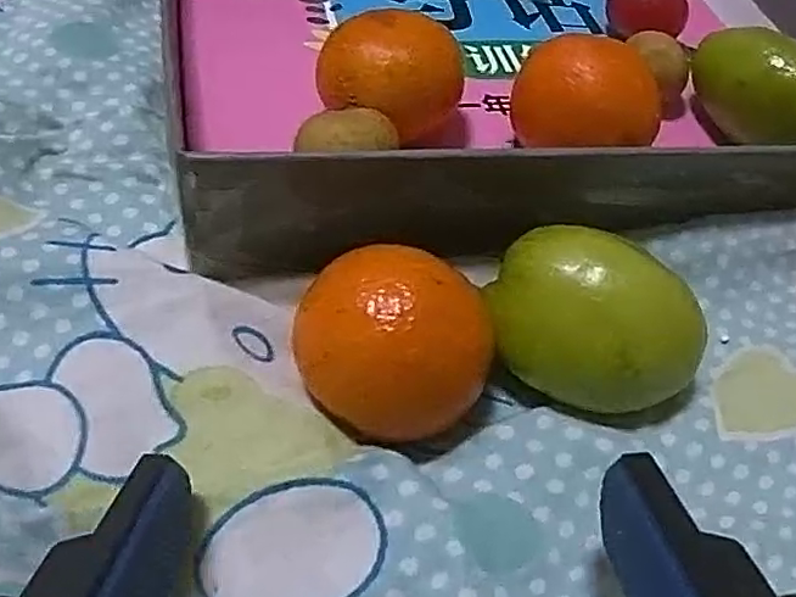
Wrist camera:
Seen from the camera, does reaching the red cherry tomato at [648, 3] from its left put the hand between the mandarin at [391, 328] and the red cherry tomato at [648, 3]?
yes
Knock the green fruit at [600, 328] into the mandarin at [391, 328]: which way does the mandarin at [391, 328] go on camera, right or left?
left
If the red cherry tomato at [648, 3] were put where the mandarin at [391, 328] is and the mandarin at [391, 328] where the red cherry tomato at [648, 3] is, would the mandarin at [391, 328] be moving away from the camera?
yes
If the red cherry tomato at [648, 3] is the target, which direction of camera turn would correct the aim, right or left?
right
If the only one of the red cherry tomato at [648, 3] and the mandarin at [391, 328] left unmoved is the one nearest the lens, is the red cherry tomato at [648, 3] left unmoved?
no
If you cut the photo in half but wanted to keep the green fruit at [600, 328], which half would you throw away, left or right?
left
